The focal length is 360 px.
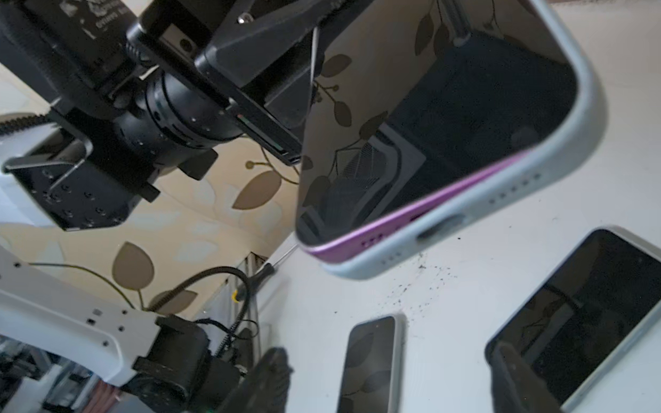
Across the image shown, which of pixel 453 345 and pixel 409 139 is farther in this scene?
pixel 453 345

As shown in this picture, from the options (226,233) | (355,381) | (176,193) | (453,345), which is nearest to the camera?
(453,345)

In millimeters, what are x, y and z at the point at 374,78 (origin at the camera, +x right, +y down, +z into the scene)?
(13, -35, 101)

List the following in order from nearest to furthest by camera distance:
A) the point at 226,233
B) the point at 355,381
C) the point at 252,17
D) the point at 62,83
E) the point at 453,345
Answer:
the point at 252,17
the point at 62,83
the point at 453,345
the point at 355,381
the point at 226,233

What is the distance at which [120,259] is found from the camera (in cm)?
78.1

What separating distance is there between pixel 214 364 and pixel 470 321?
35.1cm

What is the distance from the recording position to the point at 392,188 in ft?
0.240

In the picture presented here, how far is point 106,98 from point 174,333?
346 millimetres

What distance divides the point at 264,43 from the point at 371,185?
4.20 inches

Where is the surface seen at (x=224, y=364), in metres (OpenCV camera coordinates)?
(-0.136, 0.196, 0.542)

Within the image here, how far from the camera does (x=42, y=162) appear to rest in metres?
0.257

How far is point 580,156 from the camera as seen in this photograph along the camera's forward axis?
5.4 centimetres

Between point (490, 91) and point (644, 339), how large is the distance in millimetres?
270

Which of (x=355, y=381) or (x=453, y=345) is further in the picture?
(x=355, y=381)

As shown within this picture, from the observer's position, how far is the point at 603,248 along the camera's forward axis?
26.7 centimetres

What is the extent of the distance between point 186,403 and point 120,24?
0.420m

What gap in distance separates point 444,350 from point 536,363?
9.3 centimetres

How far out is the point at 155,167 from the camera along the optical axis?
10.42 inches

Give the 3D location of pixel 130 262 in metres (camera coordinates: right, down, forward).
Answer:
(-0.376, 0.095, 0.788)

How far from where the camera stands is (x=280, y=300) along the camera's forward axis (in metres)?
0.633

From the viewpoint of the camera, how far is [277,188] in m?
0.798

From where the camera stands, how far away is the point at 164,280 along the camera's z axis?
2.682 feet

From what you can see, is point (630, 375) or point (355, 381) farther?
point (355, 381)
